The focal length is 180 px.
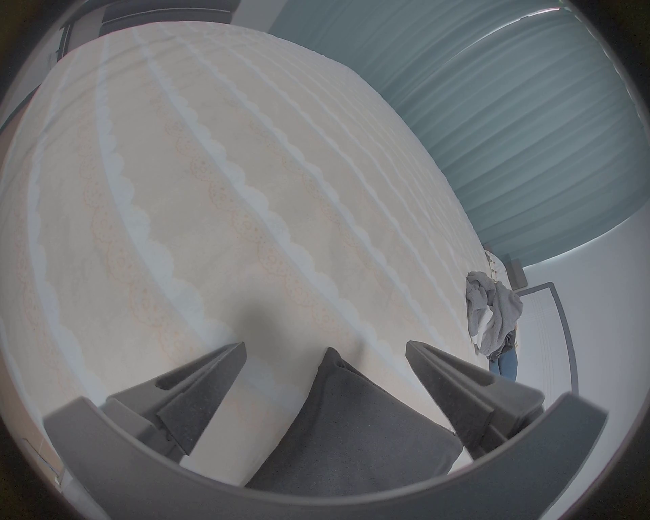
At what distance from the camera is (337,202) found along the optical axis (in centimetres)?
17.5

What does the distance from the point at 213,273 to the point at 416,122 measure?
5.060ft

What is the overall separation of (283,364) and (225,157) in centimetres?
15.9

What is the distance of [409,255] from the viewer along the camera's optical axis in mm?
226

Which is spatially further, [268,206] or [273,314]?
[268,206]

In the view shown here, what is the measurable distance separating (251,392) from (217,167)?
15.5cm

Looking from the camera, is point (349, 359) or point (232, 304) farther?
point (349, 359)

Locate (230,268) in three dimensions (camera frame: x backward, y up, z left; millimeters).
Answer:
(-100, -5, 57)

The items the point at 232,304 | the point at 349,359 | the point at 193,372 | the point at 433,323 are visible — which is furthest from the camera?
the point at 433,323

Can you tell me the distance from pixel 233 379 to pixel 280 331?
0.133 ft

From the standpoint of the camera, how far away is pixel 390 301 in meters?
0.174

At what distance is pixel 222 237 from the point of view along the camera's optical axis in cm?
10.2

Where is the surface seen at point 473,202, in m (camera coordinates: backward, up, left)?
(-1.052, 0.445, -1.153)

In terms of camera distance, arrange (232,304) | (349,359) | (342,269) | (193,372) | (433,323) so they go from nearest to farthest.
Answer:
(193,372)
(232,304)
(349,359)
(342,269)
(433,323)

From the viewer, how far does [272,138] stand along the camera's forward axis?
15.4 cm

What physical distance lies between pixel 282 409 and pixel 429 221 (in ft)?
1.256

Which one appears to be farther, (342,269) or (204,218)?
(342,269)

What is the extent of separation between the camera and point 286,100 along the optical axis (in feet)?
0.634

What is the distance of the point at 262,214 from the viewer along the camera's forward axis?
124 mm

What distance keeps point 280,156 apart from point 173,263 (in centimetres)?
13.2

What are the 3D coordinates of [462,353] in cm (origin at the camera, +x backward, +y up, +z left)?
(-25.8, -17.9, -26.9)

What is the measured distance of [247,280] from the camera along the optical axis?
10.4cm

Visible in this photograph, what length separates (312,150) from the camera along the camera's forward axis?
0.182m
